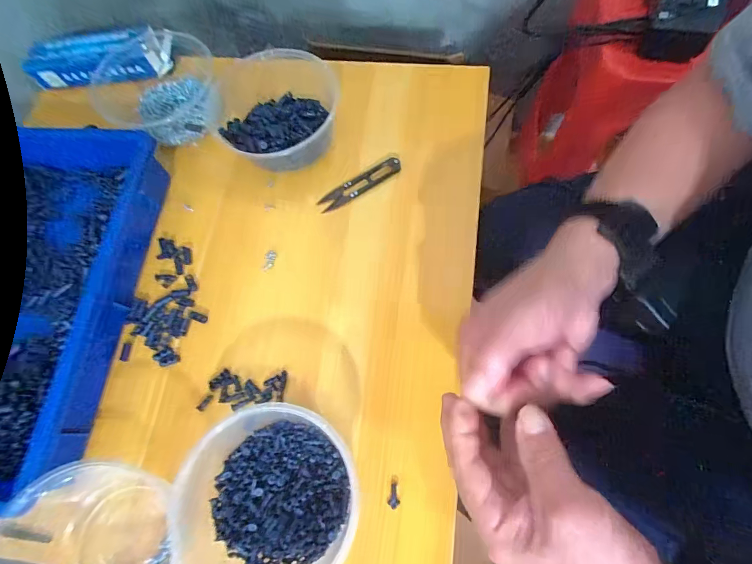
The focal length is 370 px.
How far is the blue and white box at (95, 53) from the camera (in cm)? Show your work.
Edges: (23, 65), (173, 49)
Physical size ≈ 19.0 cm
Size in the image = sqrt((173 - 23)^2 + (65 - 49)^2) = 151 px
Distance = focal length * physical size / size in the image = 370 * 19.0 / 151 = 46.6 cm
